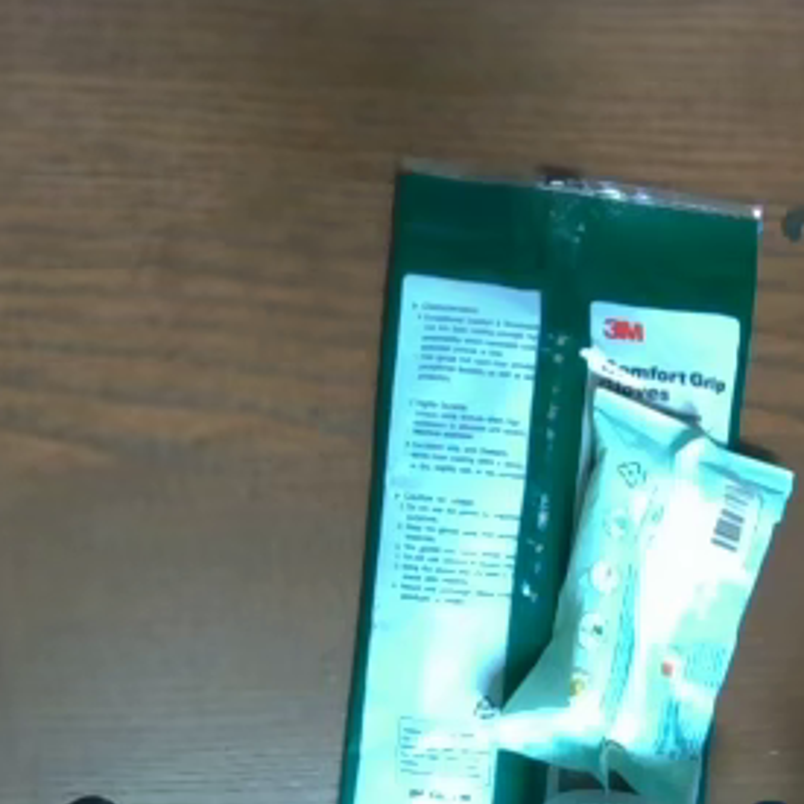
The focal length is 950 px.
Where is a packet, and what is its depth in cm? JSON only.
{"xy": [609, 706], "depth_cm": 31.8}
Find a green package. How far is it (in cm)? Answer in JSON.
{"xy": [551, 267], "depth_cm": 35.2}
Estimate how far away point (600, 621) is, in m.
0.316
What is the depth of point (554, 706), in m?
0.316
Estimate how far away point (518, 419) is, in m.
0.343
